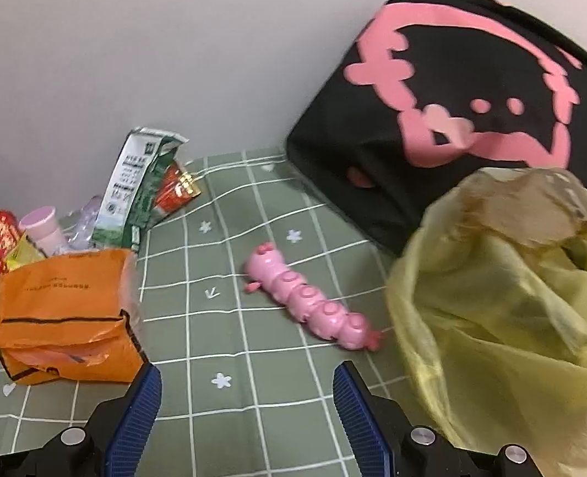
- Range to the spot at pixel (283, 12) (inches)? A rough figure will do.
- Depth: 13 inches.
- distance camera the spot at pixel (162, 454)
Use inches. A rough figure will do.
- Roughly 7 inches from the viewpoint.
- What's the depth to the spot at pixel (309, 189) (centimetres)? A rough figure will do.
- I'd estimate 37 centimetres.
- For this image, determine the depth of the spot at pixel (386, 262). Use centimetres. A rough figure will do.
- Roughly 33 centimetres from the viewpoint.
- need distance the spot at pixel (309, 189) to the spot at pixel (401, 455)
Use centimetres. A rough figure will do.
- The distance is about 32 centimetres.
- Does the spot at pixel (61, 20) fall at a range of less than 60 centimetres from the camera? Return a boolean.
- true
